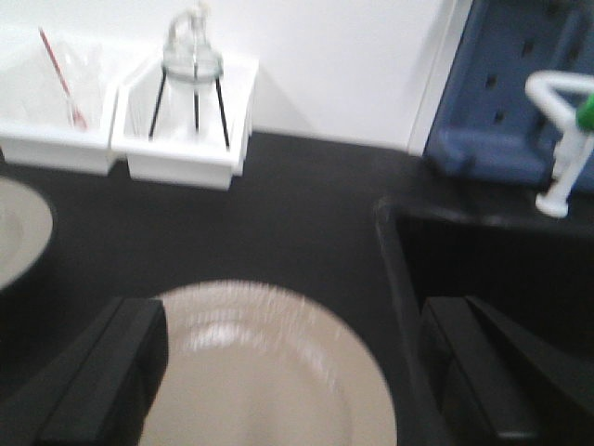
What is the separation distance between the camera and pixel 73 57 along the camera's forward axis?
697mm

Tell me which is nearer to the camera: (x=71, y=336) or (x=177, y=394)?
(x=177, y=394)

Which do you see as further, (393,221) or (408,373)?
(393,221)

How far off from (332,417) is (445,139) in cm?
51.6

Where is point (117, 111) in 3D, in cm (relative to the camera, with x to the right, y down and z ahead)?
(-21.9, -12.1, 56.1)

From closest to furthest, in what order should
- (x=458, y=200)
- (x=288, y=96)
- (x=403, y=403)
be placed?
1. (x=403, y=403)
2. (x=458, y=200)
3. (x=288, y=96)

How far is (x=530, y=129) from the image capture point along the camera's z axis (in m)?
0.734

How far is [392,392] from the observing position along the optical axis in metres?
0.383

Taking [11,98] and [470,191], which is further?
[470,191]

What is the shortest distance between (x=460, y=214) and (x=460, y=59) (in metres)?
0.238

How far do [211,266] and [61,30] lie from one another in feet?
1.603

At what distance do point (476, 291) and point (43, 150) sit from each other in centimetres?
62.5

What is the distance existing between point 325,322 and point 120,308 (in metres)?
0.286

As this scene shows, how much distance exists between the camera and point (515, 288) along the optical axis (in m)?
0.663

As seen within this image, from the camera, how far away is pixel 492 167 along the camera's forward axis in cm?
67.9

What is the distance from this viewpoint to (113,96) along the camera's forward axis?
56.2 centimetres

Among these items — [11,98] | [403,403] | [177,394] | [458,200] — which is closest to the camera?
[177,394]

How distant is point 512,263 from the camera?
64.1 cm

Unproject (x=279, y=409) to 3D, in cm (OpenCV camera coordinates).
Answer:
(-1.2, 14.2, 32.9)

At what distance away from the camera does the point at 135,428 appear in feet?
0.299

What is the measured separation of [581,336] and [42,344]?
28.44 inches

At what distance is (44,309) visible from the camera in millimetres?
411

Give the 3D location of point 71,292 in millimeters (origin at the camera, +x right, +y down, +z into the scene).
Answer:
(-211, 77, 431)
